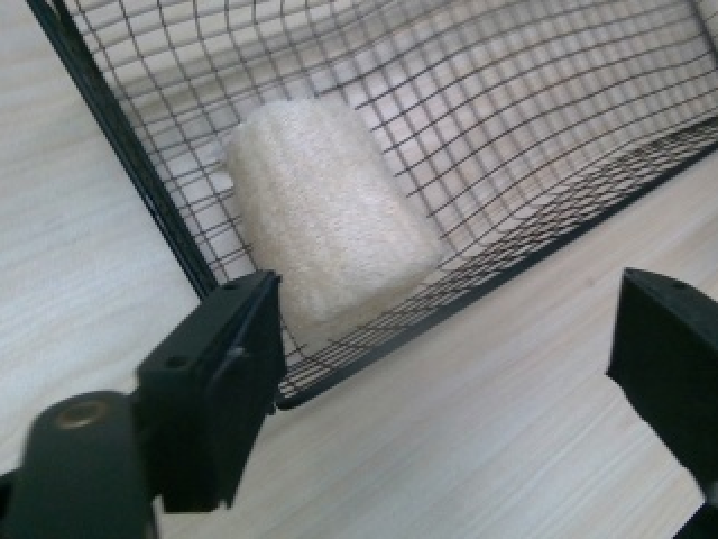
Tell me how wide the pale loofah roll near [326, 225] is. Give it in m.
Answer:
0.057
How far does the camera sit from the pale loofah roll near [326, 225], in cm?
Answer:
16.2
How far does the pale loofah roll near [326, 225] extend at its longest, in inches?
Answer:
3.3
